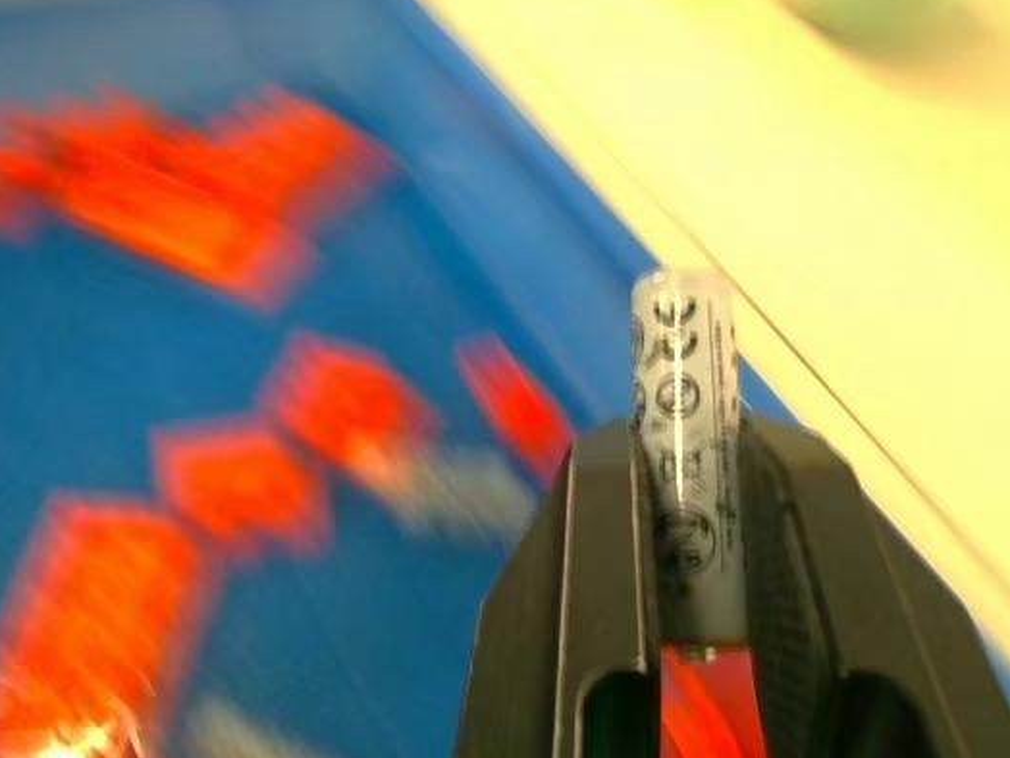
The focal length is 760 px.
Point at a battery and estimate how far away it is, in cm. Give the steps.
Position in the image: (687, 363)
Endpoints: (682, 270), (692, 652)
Apparent span = sqrt((692 - 682)^2 + (652 - 270)^2) = 382 px
Actual span ≈ 4.9 cm
Depth = focal length * actual span / apparent span = 760 * 4.9 / 382 = 9.7 cm
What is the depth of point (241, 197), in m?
0.253
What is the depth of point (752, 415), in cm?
9.1
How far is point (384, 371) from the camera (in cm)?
22.4
